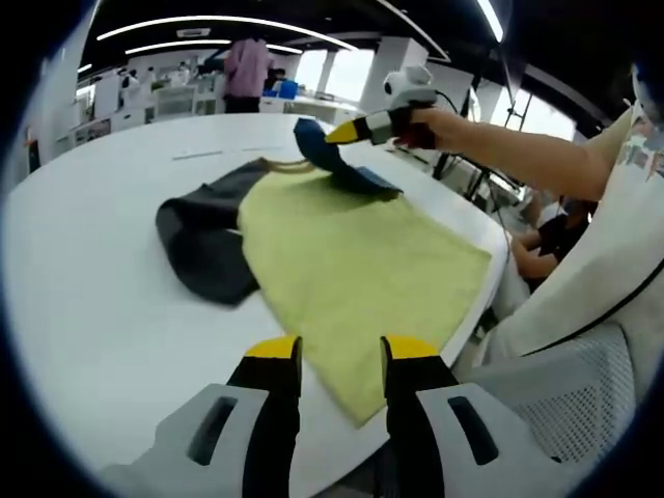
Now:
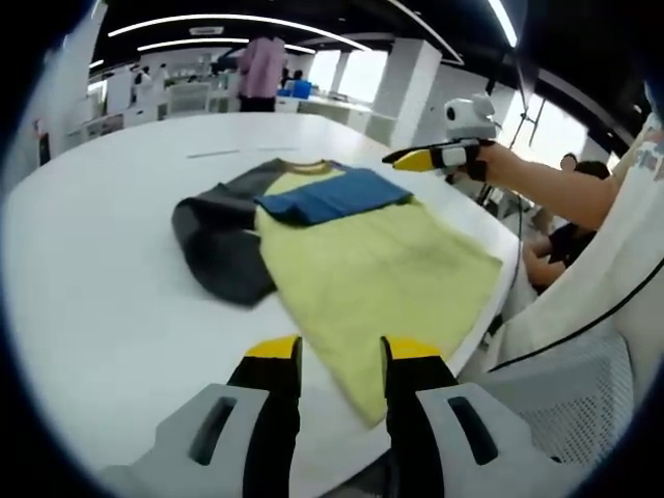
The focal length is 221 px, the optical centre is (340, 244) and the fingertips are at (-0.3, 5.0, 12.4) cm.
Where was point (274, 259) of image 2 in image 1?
[257, 258]
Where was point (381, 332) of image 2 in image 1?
[369, 330]
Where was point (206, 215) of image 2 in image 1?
[189, 216]
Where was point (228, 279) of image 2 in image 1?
[211, 279]
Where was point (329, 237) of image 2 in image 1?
[313, 234]
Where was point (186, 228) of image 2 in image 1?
[169, 230]
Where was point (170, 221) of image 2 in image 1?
[154, 223]
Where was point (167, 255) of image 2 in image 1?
[152, 257]
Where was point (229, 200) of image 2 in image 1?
[212, 200]
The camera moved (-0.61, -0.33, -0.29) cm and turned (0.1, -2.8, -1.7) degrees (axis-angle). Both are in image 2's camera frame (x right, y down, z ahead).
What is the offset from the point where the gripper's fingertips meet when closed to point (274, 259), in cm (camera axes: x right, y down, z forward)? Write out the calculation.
Match in image 1: (257, 258)
Lens distortion: small
Corrected for the turn = (257, 258) rotated by (-0.1, 2.8, 1.7) degrees = (269, 256)
Shift in x = 269 - 274 = -5 px, too small to triangulate
Depth by eye: about 22.0 cm
Right of the camera: about -6.9 cm
Down from the camera: about 1.6 cm
From the fingertips = (right, down, depth) - fingertips = (-6.9, 1.6, 22.0) - (-0.3, 5.0, 12.4) = (-6.6, -3.4, 9.6) cm
Is that point where the fingertips would close? no
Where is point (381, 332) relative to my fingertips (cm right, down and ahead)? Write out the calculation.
Match in image 1: (369, 330)
Lens distortion: small
Corrected for the turn = (369, 330) rotated by (-0.1, 2.8, 1.7) degrees = (377, 332)
Shift in x = 377 - 381 = -4 px, too small to triangulate
Depth by eye: about 19.3 cm
Right of the camera: about 3.8 cm
Down from the camera: about 8.2 cm
From the fingertips = (right, down, depth) - fingertips = (3.8, 8.2, 19.3) - (-0.3, 5.0, 12.4) = (4.1, 3.2, 6.9) cm
Is that point where the fingertips would close? no
